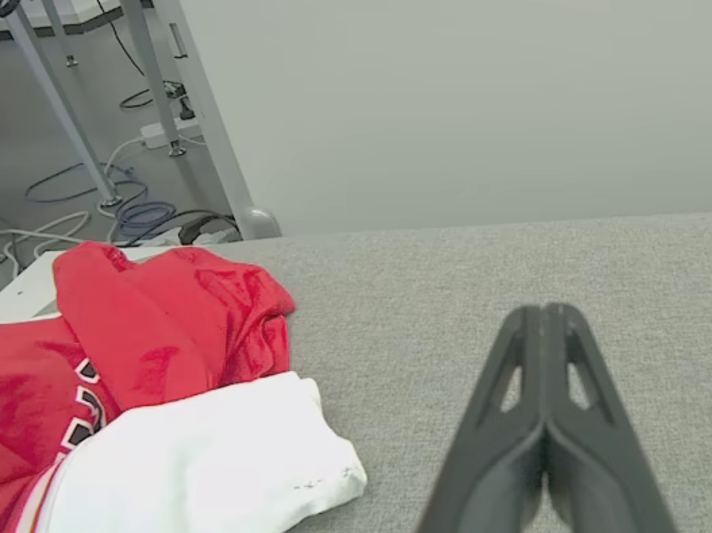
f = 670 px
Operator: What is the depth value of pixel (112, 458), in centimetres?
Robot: It's about 27.6 cm away.
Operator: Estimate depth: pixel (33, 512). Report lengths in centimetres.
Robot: 26.7 cm from the camera.
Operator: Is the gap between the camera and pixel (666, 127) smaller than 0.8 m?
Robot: Yes
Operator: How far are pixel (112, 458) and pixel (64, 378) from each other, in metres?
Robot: Roughly 0.060 m.
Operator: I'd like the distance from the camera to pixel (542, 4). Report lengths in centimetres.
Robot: Looks like 57.6 cm.
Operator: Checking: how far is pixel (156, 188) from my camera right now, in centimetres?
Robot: I'd say 158.4 cm.
